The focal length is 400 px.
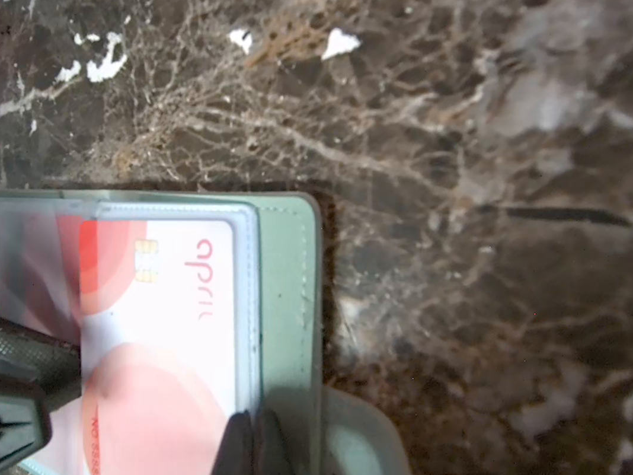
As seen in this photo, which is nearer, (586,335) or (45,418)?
(586,335)

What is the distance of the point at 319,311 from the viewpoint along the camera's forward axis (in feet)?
0.304

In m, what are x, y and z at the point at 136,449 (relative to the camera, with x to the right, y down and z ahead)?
(-0.052, 0.056, 0.111)

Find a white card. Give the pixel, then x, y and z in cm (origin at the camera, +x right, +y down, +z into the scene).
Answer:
(165, 328), at (-4.1, 2.3, 10.5)

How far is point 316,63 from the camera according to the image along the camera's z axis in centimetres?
9.4

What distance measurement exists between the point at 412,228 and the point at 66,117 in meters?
0.129

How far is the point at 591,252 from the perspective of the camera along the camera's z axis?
7.7 cm

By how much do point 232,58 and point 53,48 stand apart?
0.292 feet

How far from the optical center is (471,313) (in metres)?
0.085

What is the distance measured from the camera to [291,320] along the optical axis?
93mm

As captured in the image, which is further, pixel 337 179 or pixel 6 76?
pixel 6 76

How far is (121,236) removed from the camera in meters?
0.108

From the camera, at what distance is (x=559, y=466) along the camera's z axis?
0.267ft

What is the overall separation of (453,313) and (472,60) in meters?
0.046

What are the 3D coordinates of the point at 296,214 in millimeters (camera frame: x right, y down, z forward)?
(-5, -5, 92)

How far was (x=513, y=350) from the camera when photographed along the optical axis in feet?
0.271

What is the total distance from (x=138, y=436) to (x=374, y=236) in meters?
0.085

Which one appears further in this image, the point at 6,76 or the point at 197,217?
the point at 6,76
